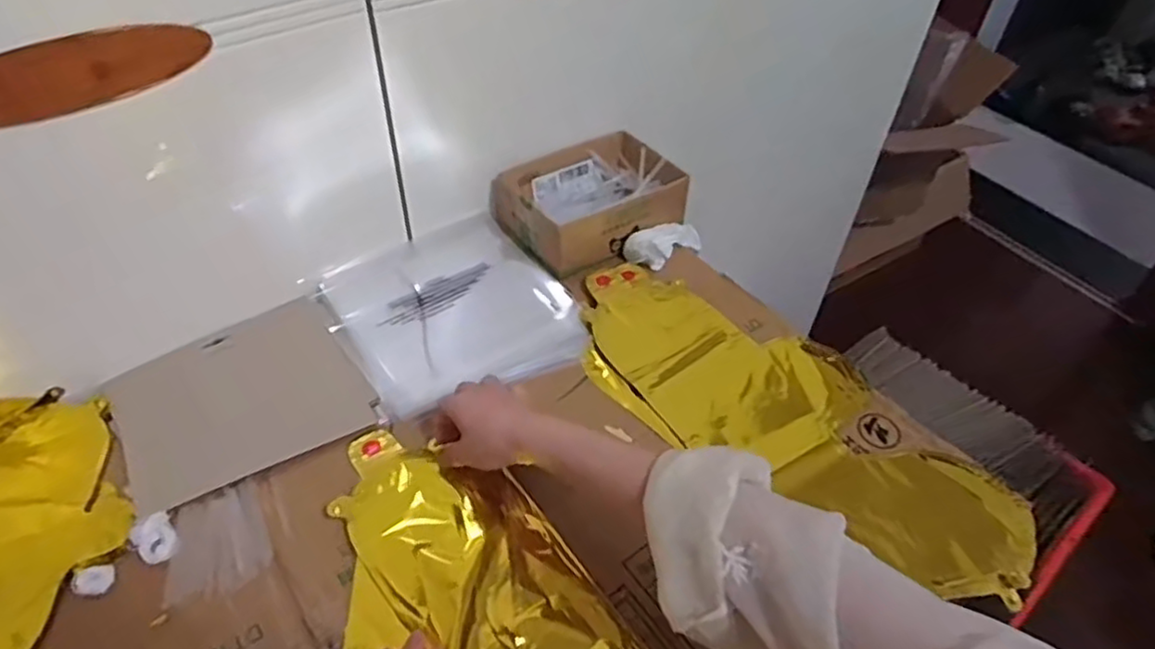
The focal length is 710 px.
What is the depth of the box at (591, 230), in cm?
80.7
